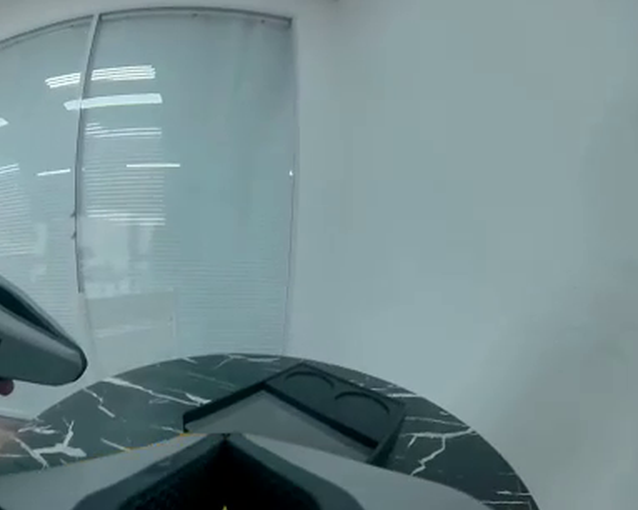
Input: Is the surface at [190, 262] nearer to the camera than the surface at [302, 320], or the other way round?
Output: the surface at [190, 262]
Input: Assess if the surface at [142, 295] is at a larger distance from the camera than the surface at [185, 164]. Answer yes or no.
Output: no
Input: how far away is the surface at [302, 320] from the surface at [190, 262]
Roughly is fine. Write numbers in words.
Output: sixty-seven centimetres
